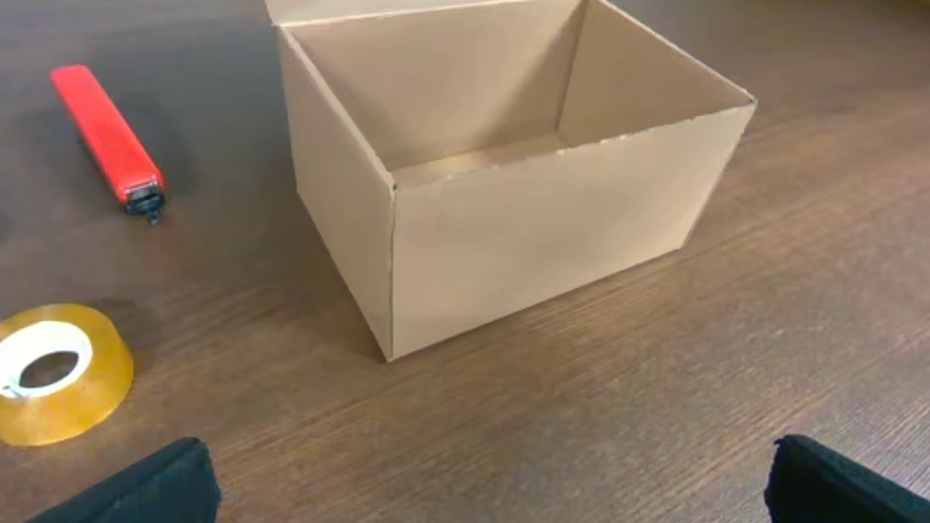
Prompt: To slip past the yellow tape roll without contact, should the gripper travel along the left or right part of the frame?
Response: right

Prompt: In the picture, is moving to the yellow tape roll from the centre a move towards or away from the left edge?
Response: towards

